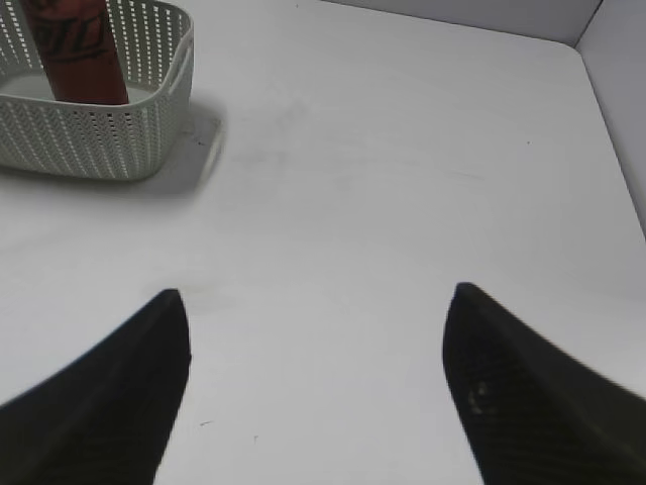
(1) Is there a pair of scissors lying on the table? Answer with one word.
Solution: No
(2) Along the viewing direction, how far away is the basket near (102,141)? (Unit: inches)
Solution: Approx. 14.6 inches.
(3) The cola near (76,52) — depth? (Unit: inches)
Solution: Approx. 14.4 inches.
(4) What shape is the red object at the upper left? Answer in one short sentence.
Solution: It is roughly cylindrical, like a drink can.
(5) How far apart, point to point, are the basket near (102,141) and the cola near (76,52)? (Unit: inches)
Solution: Approx. 2.6 inches.
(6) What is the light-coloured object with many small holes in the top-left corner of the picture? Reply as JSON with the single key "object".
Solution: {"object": "basket"}
